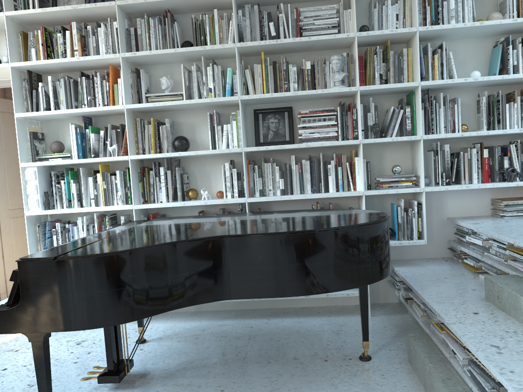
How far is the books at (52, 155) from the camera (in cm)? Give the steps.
Edge pixels: (37, 156), (71, 154)
True size ≈ 26.7 cm
Apparent size = √((71 - 37)² + (156 - 154)²) = 34 px
Focal length ≈ 450 px
Depth = focal length × true size / apparent size = 450 × 26.7 / 34 = 353.4 cm
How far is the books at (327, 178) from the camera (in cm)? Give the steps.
Edge pixels: (327, 161), (328, 192)
True size ≈ 23.5 cm
Apparent size = √((328 - 327)² + (192 - 161)²) = 31 px
Depth = focal length × true size / apparent size = 450 × 23.5 / 31 = 341.1 cm
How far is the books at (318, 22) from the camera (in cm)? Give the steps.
Edge pixels: (299, 24), (338, 20)
True size ≈ 29.2 cm
Apparent size = √((338 - 299)² + (24 - 20)²) = 39 px
Depth = focal length × true size / apparent size = 450 × 29.2 / 39 = 336.9 cm
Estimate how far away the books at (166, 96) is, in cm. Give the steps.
Edge pixels: (145, 97), (183, 96)
True size ≈ 29.0 cm
Apparent size = √((183 - 145)² + (97 - 96)²) = 38 px
Depth = focal length × true size / apparent size = 450 × 29.0 / 38 = 343.4 cm
